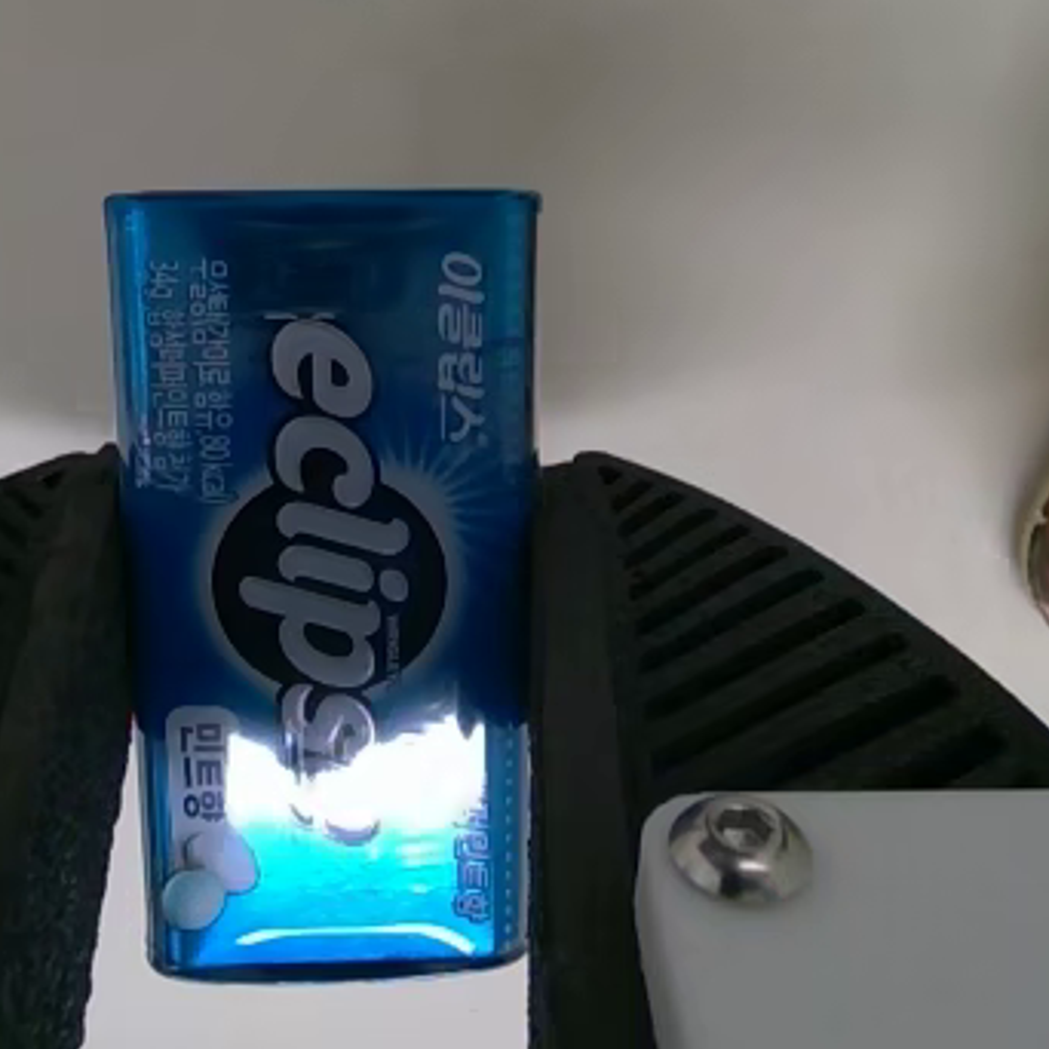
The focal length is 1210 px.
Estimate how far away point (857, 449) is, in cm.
16.3
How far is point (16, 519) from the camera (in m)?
0.103
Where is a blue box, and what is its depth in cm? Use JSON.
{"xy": [320, 348], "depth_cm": 10.2}
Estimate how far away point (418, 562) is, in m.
0.105
